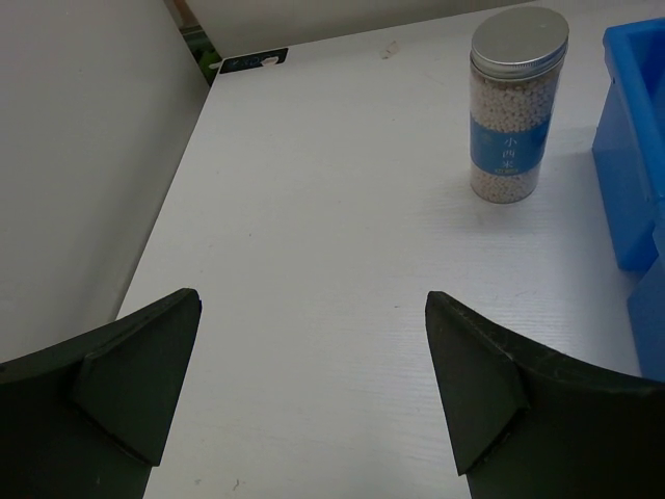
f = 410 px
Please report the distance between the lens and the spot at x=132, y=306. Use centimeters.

44.8 cm

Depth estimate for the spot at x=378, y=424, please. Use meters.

0.313 m

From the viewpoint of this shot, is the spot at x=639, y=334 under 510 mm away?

yep

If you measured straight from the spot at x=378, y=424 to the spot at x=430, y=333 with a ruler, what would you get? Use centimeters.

20.1 cm

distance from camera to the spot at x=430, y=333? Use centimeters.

14.2 cm

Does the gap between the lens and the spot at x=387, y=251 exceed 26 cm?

yep

